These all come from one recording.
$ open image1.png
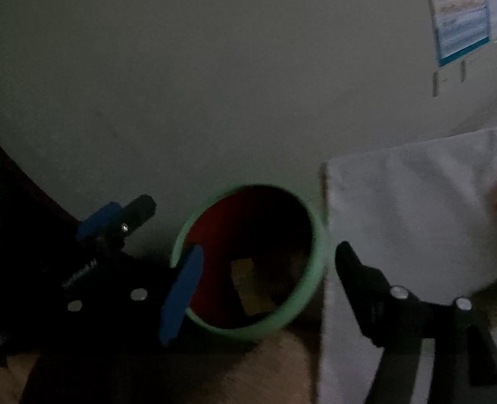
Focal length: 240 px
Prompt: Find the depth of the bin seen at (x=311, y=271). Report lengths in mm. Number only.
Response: 255

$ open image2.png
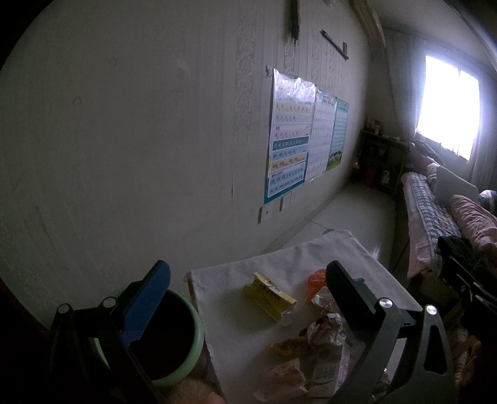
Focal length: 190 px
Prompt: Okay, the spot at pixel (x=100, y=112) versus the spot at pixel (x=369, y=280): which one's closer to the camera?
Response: spot at pixel (x=100, y=112)

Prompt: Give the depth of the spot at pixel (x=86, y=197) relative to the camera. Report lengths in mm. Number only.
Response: 312

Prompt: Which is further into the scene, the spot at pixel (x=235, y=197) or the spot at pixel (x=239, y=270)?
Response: spot at pixel (x=235, y=197)

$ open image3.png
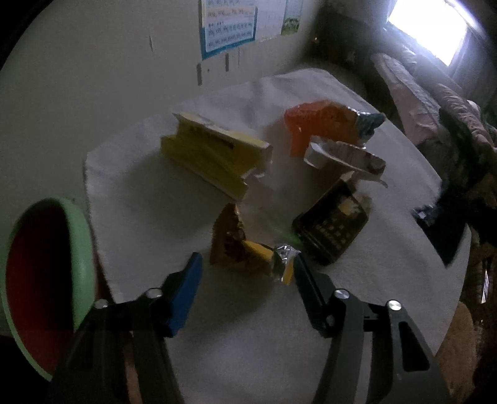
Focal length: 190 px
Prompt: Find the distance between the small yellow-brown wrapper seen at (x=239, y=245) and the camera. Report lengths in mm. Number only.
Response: 132

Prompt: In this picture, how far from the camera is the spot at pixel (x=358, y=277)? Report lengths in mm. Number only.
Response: 156

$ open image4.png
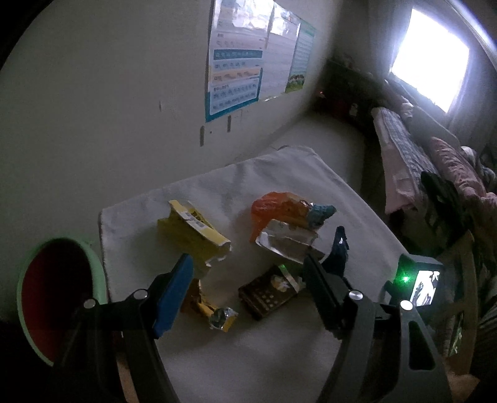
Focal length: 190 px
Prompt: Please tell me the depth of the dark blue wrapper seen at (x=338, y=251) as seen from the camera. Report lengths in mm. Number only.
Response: 250

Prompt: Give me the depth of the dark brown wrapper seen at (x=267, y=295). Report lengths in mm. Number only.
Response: 227

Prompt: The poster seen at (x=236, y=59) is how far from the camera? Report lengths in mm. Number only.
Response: 567

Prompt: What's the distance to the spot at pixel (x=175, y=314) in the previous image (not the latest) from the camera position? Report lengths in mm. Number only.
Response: 71

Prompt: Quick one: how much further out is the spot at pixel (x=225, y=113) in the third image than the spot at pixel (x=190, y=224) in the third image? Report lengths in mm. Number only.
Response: 76

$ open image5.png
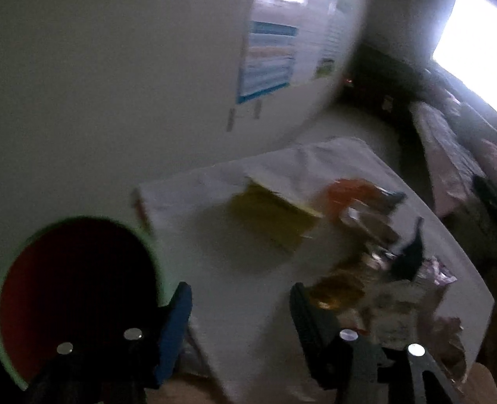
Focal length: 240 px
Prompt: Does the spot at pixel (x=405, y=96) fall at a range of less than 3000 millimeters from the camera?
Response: Yep

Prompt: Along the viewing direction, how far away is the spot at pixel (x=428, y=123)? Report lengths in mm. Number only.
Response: 1115

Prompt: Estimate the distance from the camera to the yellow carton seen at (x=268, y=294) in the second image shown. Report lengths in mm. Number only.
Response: 374

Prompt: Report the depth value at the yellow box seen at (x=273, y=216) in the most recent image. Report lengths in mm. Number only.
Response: 304

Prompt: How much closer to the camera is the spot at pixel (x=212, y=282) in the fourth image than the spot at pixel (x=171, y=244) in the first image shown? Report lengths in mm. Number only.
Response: 400

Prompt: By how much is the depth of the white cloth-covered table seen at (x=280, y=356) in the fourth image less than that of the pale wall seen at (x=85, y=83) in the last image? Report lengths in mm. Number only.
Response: 99

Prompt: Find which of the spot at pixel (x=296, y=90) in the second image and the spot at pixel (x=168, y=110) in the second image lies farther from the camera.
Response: spot at pixel (x=296, y=90) in the second image

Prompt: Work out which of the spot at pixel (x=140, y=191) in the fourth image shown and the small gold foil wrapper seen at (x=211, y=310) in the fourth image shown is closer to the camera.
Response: small gold foil wrapper seen at (x=211, y=310) in the fourth image shown

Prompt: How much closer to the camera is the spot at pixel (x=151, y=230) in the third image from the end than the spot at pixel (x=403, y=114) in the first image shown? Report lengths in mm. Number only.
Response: 370

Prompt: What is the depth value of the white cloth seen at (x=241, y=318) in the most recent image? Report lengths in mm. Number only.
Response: 227

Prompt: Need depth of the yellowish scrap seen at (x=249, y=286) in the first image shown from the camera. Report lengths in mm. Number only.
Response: 411

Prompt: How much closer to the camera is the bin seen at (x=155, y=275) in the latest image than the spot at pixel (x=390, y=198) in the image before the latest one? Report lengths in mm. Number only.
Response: 307

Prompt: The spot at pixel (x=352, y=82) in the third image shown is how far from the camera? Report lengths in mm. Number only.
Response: 1379

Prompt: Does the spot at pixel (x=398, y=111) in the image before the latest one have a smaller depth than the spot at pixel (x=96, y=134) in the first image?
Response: Nope

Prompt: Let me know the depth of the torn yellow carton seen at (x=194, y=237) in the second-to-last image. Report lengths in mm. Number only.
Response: 254

